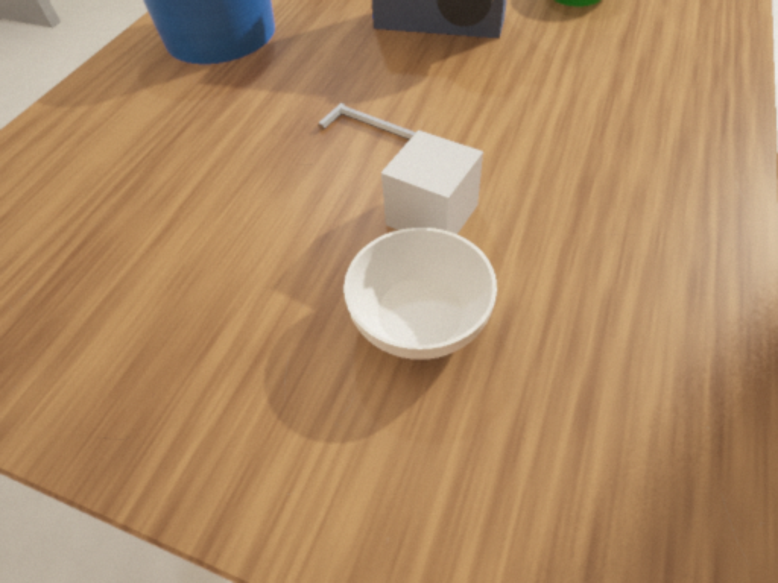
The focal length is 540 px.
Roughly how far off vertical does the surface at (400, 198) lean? 0°
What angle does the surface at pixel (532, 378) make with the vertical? 90°
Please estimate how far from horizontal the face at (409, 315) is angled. 0°
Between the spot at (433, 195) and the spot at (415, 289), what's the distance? 58 mm
